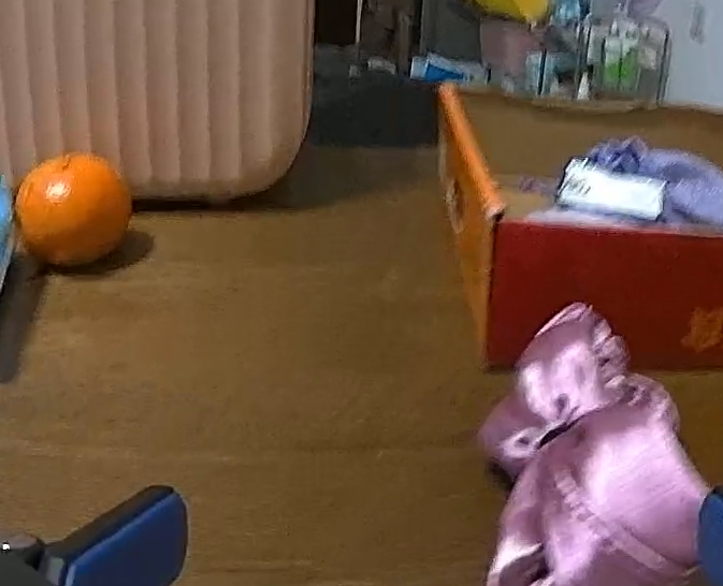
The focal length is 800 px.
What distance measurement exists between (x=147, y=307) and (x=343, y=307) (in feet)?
0.306

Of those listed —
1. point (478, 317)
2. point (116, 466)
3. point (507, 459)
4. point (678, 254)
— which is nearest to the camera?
point (507, 459)

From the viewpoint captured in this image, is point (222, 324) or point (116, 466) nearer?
point (116, 466)

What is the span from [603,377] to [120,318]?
22.4 cm

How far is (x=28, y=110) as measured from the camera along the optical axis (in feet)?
1.412

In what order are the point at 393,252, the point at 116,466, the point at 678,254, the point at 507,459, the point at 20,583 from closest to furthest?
the point at 20,583 < the point at 507,459 < the point at 116,466 < the point at 678,254 < the point at 393,252

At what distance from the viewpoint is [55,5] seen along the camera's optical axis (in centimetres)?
40.5

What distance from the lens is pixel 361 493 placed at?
26.6cm

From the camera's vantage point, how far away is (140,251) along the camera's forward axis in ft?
1.398

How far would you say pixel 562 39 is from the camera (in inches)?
81.67

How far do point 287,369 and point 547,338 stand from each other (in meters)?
0.117

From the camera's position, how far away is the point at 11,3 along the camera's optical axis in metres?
0.401

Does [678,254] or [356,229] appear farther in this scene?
[356,229]

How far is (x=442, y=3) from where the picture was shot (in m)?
2.819

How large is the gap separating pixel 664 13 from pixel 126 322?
1.991 m

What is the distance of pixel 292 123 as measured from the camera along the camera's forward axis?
1.513ft

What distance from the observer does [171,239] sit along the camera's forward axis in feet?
1.450

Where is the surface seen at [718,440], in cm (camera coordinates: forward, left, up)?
(28.9, -13.9, -5.8)

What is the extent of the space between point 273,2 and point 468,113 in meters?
0.151

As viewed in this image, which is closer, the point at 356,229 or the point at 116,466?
the point at 116,466

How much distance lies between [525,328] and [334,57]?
4.410m

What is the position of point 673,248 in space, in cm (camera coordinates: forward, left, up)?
(29.9, -12.2, 1.8)

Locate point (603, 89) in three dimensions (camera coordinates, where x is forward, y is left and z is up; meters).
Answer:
(1.925, -0.604, 0.518)
